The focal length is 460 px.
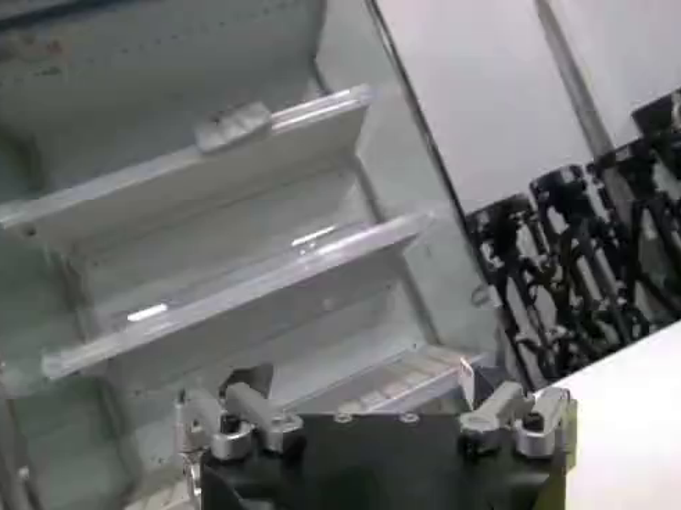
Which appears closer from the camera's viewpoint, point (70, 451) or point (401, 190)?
point (70, 451)

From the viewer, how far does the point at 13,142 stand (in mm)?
1283

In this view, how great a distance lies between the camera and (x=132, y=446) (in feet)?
4.009

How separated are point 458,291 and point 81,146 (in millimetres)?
1172

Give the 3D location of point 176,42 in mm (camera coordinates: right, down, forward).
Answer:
(-449, -584, 1256)

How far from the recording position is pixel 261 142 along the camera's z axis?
1100 millimetres

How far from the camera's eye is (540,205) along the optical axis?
130.1 cm

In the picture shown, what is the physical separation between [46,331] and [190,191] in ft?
1.593

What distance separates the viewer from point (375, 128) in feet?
4.046

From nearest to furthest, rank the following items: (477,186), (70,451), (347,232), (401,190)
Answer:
(70,451)
(401,190)
(347,232)
(477,186)

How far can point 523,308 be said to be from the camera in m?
1.219

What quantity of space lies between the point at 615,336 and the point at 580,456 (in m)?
1.026

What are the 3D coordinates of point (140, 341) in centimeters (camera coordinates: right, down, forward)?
(-41.3, 17.9, 94.1)

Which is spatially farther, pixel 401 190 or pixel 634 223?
pixel 634 223

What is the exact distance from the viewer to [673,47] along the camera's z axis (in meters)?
2.010

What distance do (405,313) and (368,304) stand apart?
12.1cm

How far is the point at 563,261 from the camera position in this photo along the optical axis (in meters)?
1.270

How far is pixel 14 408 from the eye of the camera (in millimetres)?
819

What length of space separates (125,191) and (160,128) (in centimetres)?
45.1

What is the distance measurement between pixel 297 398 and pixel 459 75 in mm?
1349

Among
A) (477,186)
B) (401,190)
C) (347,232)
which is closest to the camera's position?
(401,190)

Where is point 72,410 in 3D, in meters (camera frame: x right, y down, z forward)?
(-0.607, 0.354, 1.025)
